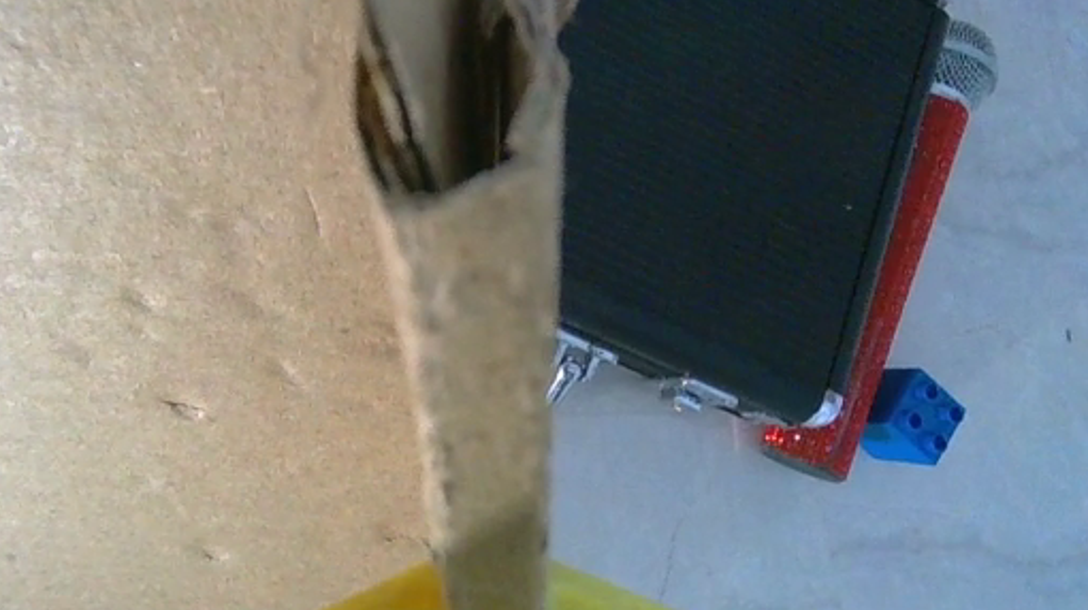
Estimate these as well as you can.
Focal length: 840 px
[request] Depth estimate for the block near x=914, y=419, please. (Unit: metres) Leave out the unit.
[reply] 0.370
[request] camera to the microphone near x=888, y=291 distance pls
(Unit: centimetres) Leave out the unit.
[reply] 36.7
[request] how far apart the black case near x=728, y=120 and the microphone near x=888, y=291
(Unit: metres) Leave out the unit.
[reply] 0.113
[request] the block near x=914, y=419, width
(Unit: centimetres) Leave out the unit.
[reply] 3.8
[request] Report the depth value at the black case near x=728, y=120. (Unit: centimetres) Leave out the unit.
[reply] 32.9
